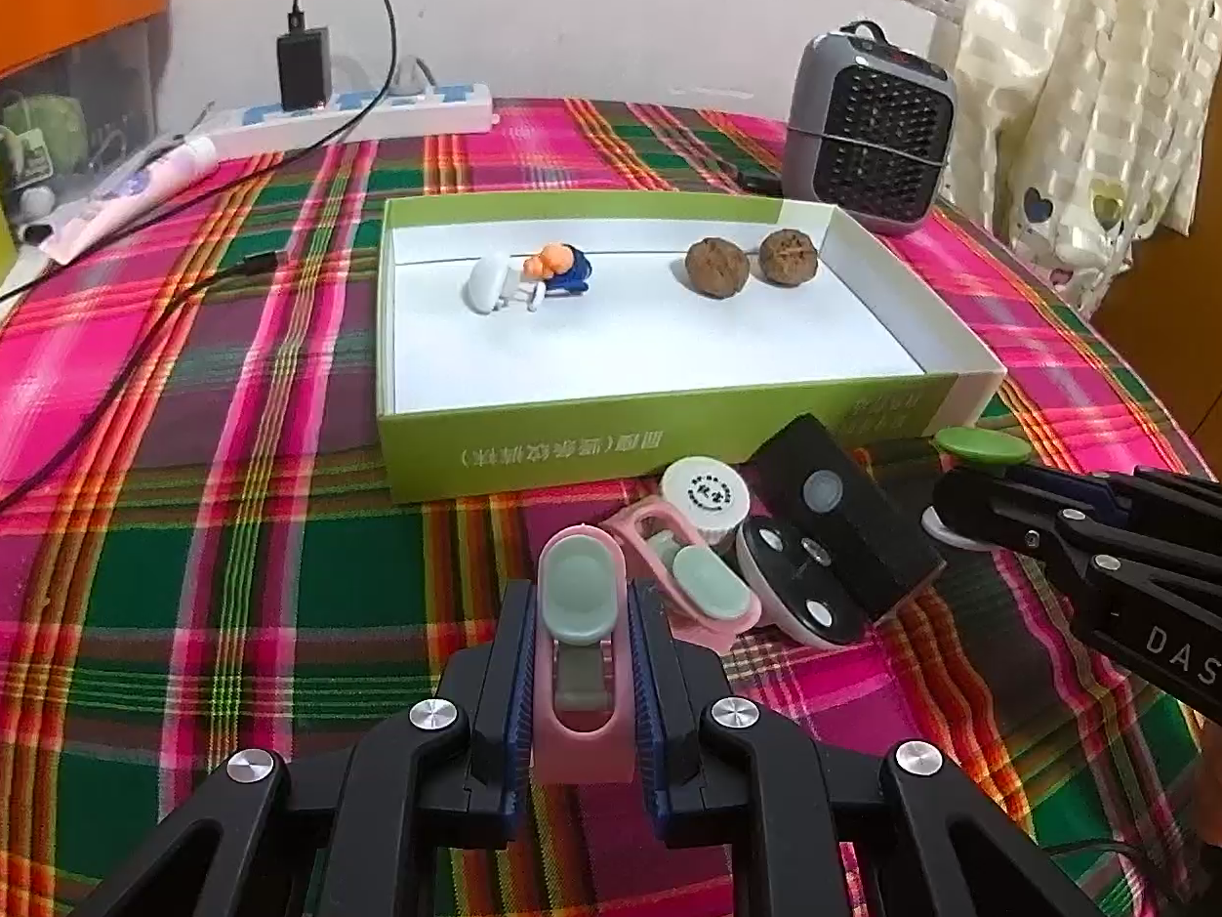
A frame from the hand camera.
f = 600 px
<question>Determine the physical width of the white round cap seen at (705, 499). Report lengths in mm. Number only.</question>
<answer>26</answer>
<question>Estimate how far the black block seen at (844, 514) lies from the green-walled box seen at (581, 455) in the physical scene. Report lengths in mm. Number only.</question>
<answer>81</answer>
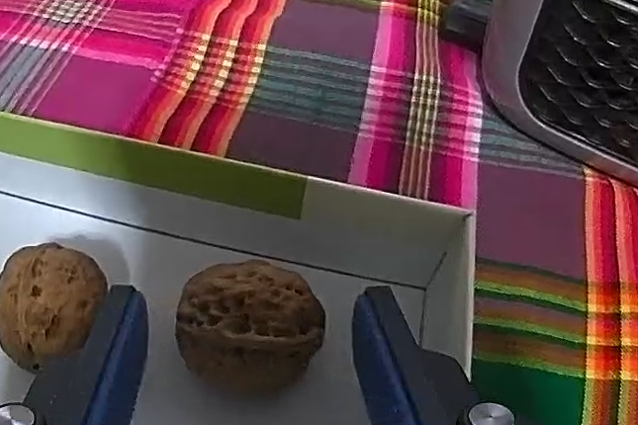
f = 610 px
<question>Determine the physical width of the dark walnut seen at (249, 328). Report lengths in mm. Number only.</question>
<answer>31</answer>
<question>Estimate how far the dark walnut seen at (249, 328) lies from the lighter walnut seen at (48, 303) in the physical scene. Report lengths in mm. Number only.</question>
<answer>44</answer>
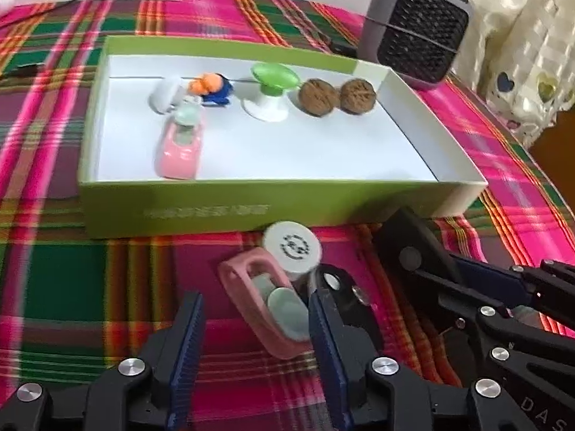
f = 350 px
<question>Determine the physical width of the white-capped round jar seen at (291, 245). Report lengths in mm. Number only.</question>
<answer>27</answer>
